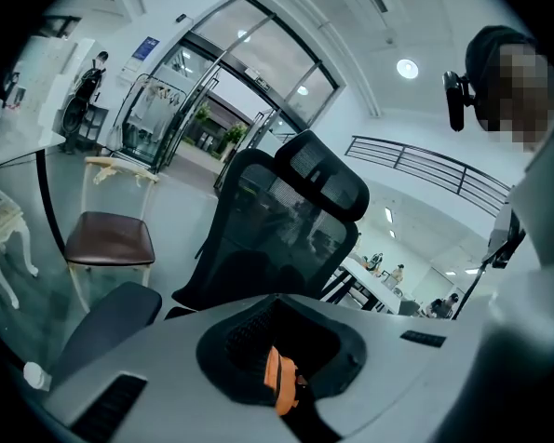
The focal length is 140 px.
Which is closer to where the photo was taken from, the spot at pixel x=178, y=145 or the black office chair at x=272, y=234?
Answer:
the black office chair at x=272, y=234
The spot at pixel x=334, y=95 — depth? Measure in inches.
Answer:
114.1 inches
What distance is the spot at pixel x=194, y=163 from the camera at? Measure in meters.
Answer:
3.627 meters
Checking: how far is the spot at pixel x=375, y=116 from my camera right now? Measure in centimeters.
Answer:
327.6 centimeters
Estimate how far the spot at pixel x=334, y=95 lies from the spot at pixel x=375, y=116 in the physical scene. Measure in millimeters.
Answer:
1601 millimeters
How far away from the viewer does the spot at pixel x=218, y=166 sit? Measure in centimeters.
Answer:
400.6 centimeters
